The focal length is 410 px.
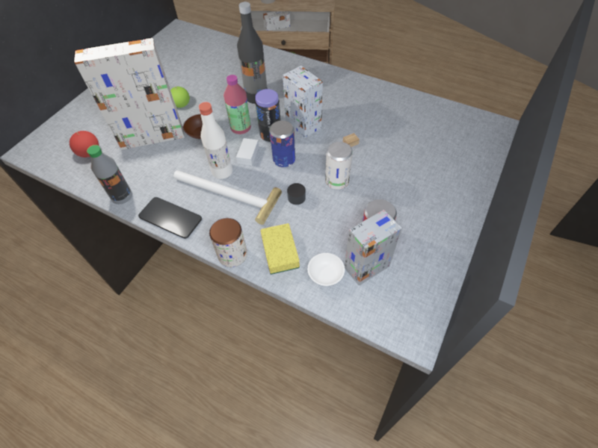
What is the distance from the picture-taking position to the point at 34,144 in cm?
126.0

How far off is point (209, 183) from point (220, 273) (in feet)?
3.339

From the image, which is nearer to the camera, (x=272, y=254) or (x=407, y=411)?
(x=272, y=254)

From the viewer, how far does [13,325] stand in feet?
6.341

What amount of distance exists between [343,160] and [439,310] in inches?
16.61

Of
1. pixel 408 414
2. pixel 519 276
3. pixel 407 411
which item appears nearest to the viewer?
pixel 519 276

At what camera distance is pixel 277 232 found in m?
1.013

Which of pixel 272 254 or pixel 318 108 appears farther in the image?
pixel 318 108

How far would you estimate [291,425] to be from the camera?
5.457ft

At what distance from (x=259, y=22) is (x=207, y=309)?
1717mm

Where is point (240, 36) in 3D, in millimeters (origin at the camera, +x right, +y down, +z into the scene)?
(-167, -536, 1179)

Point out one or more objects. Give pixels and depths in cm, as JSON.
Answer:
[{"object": "can", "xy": [229, 242], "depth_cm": 91.4}, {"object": "hammer", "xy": [235, 194], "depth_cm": 109.9}, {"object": "box", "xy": [303, 101], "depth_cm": 113.8}]

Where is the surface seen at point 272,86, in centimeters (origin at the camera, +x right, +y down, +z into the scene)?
(-8.9, -46.0, 138.8)

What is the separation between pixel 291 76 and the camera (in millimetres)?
1144

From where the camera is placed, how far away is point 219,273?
6.767 ft

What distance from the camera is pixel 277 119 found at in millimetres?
1180

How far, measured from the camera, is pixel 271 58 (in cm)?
147.9

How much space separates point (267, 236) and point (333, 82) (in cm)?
66.7
